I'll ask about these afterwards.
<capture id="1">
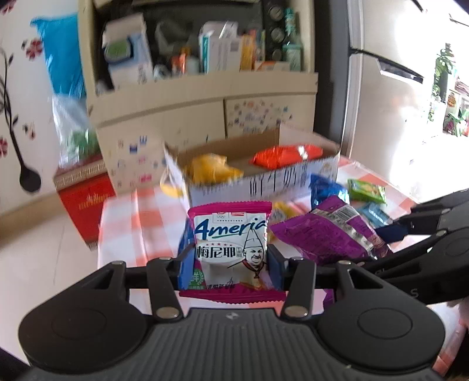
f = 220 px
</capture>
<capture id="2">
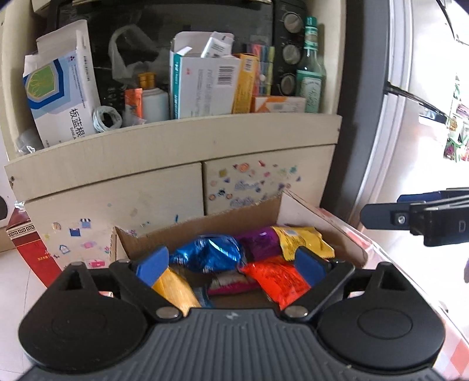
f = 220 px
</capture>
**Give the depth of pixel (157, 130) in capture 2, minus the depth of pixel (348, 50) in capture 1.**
-7.4 inches

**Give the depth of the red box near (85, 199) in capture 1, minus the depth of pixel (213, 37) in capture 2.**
14.3 inches

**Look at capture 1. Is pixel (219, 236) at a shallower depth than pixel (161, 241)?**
yes

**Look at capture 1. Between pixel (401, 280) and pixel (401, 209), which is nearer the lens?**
pixel (401, 280)

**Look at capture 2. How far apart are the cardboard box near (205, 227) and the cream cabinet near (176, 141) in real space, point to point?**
5.6 inches

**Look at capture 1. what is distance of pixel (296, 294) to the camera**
2.7 inches

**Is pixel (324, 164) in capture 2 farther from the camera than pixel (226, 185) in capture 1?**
yes

